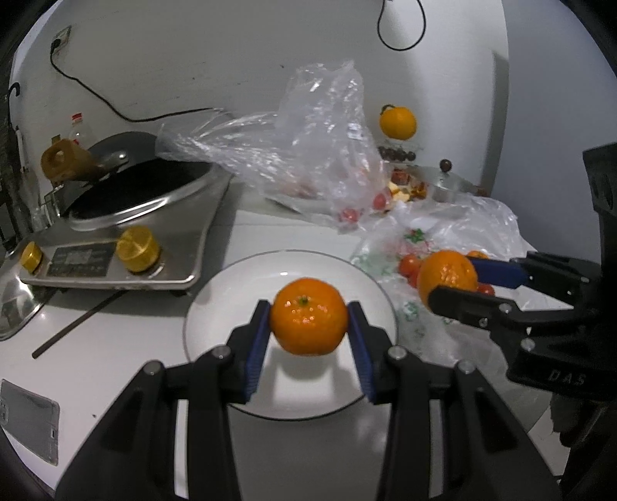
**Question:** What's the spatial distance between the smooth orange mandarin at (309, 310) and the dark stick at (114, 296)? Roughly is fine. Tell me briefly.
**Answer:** I'd say 27cm.

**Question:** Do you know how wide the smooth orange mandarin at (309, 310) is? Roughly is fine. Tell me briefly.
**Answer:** Close to 4cm.

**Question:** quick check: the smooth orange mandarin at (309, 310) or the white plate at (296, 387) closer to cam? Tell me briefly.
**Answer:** The smooth orange mandarin is nearer the lens.

